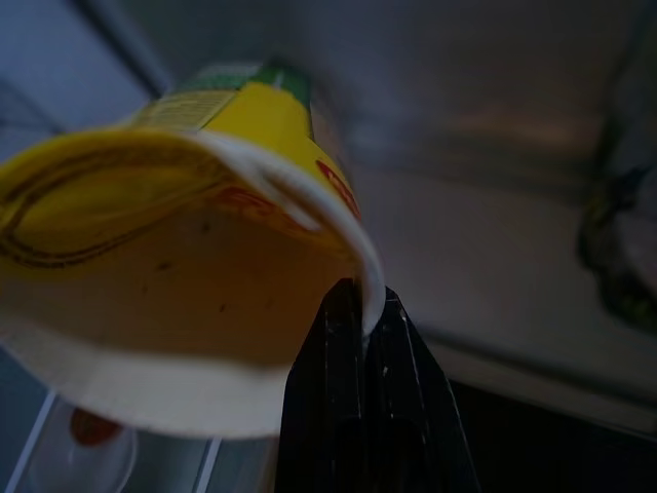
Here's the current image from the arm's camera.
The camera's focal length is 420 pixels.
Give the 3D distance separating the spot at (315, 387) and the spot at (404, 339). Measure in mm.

19

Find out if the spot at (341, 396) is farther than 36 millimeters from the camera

yep

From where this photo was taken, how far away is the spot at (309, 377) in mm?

72

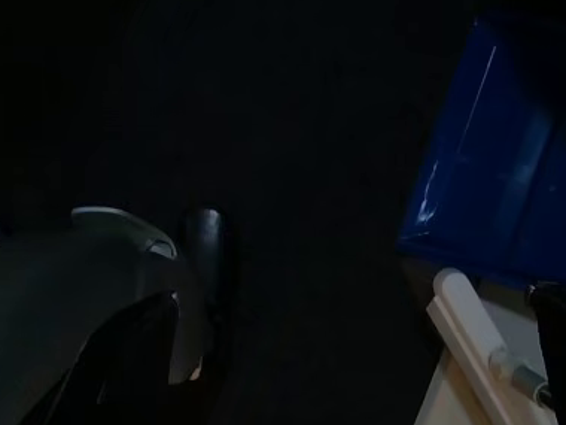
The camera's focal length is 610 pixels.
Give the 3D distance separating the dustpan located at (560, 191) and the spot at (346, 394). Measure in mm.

295

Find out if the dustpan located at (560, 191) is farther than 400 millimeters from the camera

yep

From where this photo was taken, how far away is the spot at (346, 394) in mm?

631

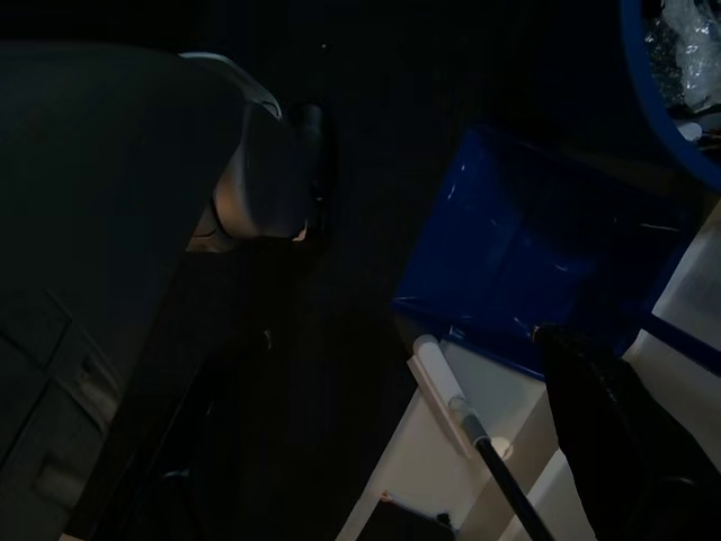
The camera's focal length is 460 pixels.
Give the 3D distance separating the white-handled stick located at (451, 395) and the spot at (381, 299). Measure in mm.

169

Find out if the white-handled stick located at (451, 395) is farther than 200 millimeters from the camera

yep

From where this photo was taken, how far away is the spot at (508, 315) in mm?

565

